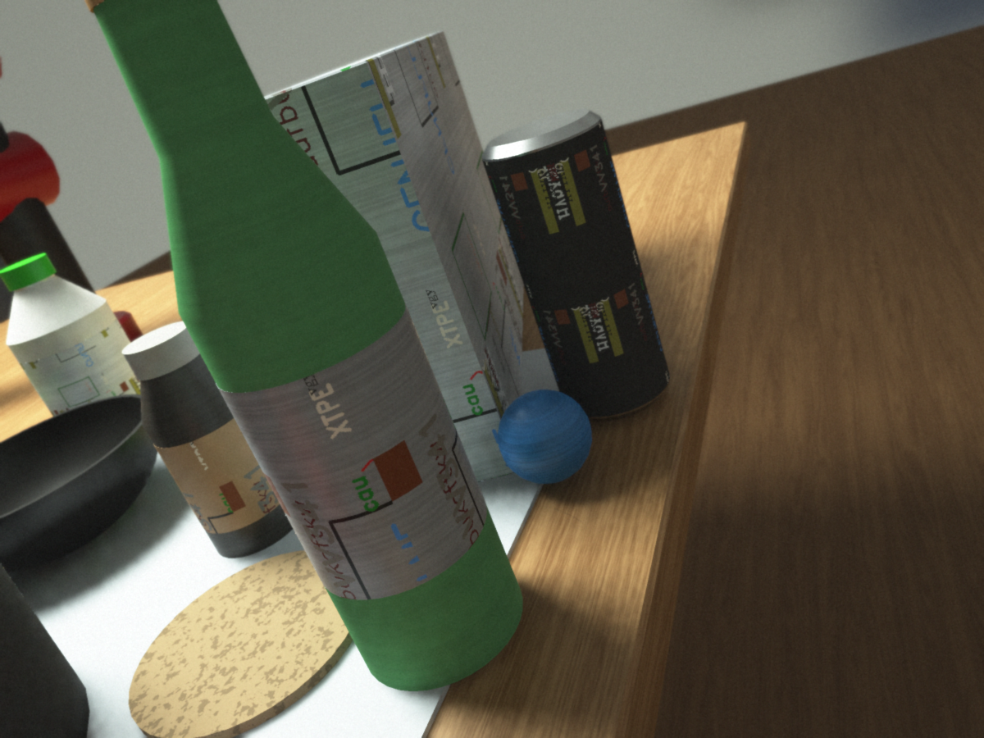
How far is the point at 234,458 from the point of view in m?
0.350

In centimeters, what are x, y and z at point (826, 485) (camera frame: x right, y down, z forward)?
(54.0, 18.7, 126.8)

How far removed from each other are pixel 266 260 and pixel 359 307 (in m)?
0.027

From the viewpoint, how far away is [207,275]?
7.90 inches

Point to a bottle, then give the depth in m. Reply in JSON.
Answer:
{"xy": [65, 338], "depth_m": 0.500}

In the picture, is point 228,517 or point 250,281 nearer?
point 250,281

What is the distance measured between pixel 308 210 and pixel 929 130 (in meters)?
3.026

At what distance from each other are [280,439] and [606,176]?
181 millimetres

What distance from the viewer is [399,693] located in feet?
0.843

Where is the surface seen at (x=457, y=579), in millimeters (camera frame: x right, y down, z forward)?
(-11, 65, 243)

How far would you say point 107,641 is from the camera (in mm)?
340

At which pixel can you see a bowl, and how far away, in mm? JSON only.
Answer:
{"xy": [82, 495], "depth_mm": 394}

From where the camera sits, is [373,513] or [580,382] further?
[580,382]

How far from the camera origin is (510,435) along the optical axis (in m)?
0.320

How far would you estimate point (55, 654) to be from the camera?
0.975 feet

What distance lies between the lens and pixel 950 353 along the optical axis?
148.1cm

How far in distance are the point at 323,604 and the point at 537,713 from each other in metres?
0.108

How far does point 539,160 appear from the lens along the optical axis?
0.313 m
